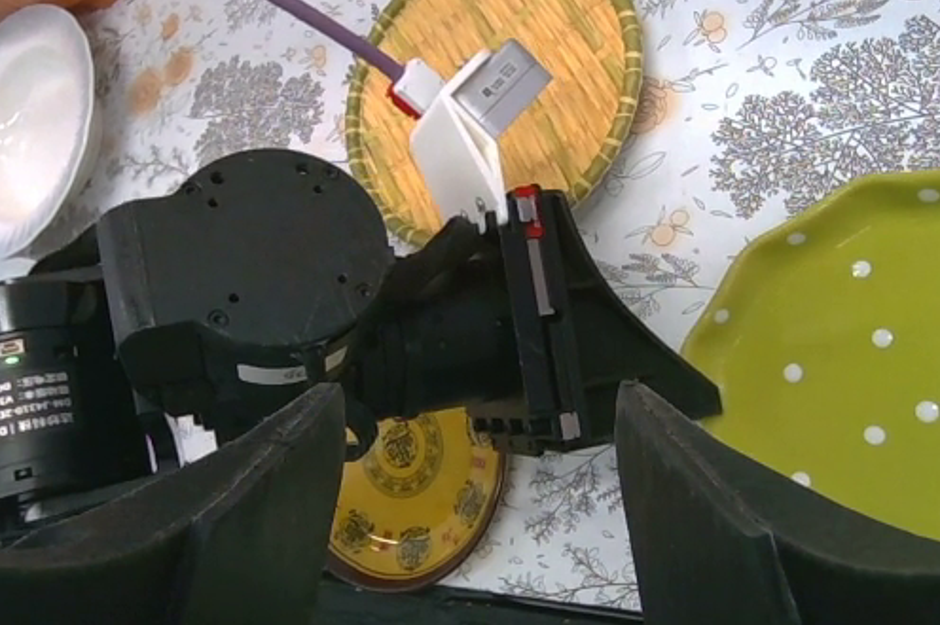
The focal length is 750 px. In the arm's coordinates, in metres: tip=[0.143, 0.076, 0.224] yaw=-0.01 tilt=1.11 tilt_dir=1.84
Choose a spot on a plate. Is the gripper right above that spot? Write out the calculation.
Plate: at (923, 372)
Going straight down, the gripper lands at: (721, 416)
Error right in the image ~ 0.081 m
Error up in the image ~ 0.016 m
Image right, in the arm's axes = (cos(yaw), sin(yaw)) = (cos(-0.01), sin(-0.01)) = (1.000, -0.010)
Image up, in the arm's axes = (-sin(yaw), cos(yaw)) = (0.010, 1.000)
Move = error right * image right + error up * image up = 0.081 * (1.000, -0.010) + 0.016 * (0.010, 1.000) = (0.081, 0.015) m
Goal = tip + move = (0.143, 0.076) + (0.081, 0.015) = (0.224, 0.091) m
Length of the move = sqrt(0.081**2 + 0.015**2) = 0.082 m
Lined up (within 0.02 m)? 0.082 >= 0.02, so no
